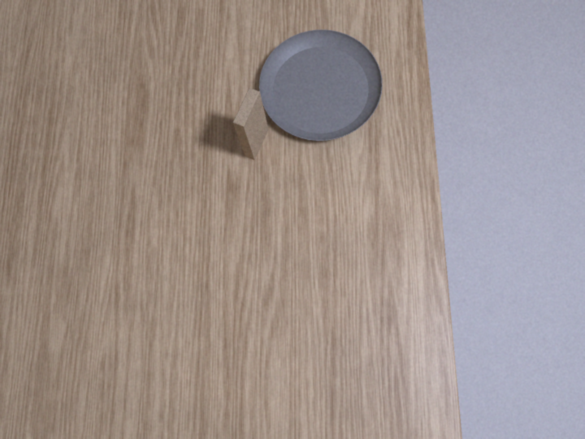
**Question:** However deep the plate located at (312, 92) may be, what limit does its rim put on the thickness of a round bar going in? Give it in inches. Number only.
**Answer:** 6.8

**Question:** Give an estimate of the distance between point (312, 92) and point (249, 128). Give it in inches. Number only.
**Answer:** 6.0

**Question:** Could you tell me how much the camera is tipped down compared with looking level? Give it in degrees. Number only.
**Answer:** 75

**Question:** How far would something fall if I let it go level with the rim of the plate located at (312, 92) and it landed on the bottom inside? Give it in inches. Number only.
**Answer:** 0.6

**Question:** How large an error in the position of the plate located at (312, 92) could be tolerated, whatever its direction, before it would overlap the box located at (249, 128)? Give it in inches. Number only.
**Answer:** 0.4

